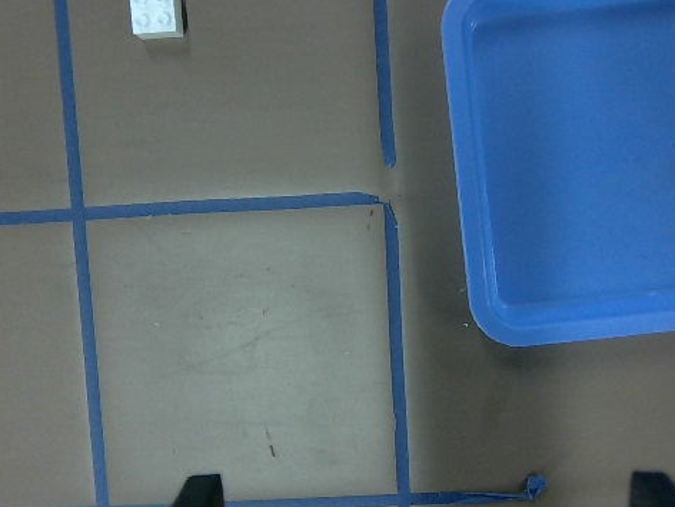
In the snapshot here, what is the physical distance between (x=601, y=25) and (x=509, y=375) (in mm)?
273

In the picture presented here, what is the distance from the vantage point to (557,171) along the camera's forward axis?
19.23 inches

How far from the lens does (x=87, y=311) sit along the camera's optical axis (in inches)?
20.93

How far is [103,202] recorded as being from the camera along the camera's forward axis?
0.522 m

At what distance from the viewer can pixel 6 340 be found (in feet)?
1.768

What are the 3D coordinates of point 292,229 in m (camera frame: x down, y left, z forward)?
(-0.018, 0.034, 0.511)

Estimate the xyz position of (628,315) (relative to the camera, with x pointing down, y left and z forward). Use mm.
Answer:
(46, -213, 473)

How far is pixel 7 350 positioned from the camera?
54.0cm

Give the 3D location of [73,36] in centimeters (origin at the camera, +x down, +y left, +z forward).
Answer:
(-16.4, 19.9, 51.0)

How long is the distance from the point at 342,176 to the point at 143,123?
157 mm

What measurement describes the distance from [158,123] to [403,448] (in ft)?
1.035

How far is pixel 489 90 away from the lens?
0.486 metres

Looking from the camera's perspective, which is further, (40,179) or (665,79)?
(40,179)

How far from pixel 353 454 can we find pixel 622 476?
212 millimetres

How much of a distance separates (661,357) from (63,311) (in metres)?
0.466

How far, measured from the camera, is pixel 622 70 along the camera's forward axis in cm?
47.7

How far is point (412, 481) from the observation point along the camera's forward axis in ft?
1.720

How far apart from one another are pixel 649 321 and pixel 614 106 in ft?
0.528

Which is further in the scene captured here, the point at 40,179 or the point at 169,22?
the point at 40,179

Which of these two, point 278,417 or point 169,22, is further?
point 278,417

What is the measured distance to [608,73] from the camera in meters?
0.478
